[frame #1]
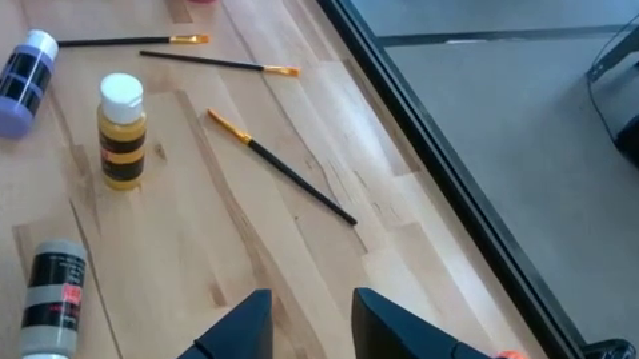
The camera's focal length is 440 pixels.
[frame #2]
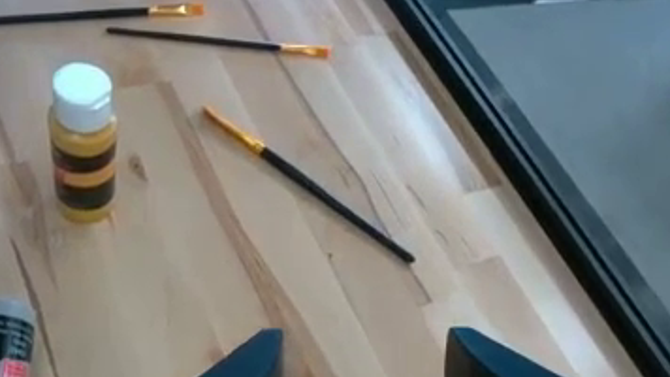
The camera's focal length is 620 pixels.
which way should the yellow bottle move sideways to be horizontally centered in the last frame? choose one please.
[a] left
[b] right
b
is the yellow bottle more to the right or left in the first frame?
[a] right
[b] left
b
